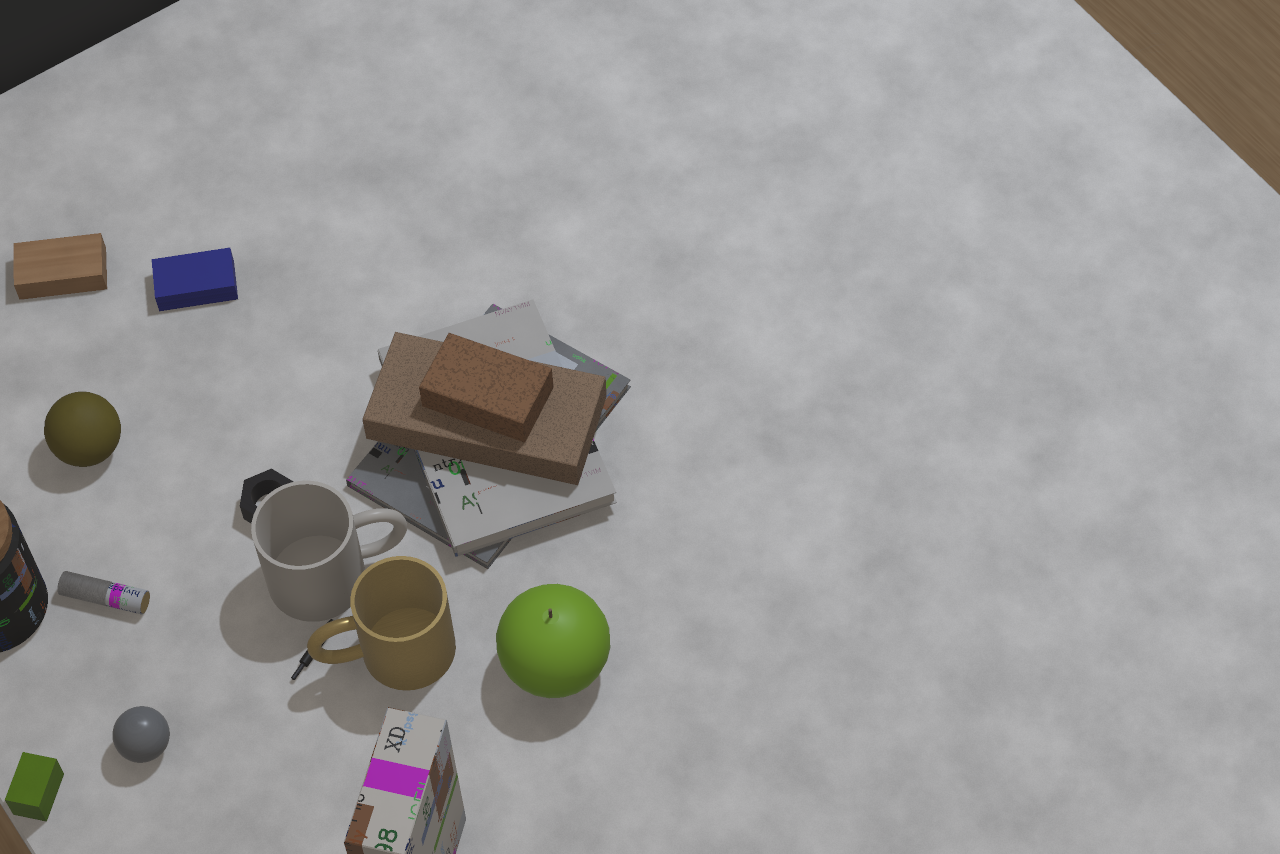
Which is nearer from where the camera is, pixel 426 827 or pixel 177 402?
pixel 426 827

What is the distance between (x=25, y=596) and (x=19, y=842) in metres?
0.69

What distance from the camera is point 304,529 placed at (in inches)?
75.30

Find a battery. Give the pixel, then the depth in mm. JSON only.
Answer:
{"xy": [103, 592], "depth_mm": 1886}

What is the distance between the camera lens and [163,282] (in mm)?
2027

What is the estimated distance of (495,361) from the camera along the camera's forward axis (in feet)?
6.25

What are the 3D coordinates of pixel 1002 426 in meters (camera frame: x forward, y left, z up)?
(1.966, -0.275, 0.000)

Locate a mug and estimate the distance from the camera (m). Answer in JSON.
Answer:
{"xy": [315, 547], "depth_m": 1.918}

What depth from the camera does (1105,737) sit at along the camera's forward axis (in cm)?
183.0

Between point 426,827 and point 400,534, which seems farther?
point 400,534

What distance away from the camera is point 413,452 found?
195.1cm

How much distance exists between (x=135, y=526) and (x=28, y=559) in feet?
0.37

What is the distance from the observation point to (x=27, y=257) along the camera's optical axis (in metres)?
2.04

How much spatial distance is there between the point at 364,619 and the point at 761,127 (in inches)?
21.69

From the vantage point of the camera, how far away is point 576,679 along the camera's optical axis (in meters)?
1.81

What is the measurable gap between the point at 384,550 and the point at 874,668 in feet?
1.20

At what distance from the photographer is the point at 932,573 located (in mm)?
1901

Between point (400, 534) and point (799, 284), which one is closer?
point (400, 534)

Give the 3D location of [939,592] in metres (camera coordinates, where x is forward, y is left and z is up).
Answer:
(1.893, -0.219, -0.121)
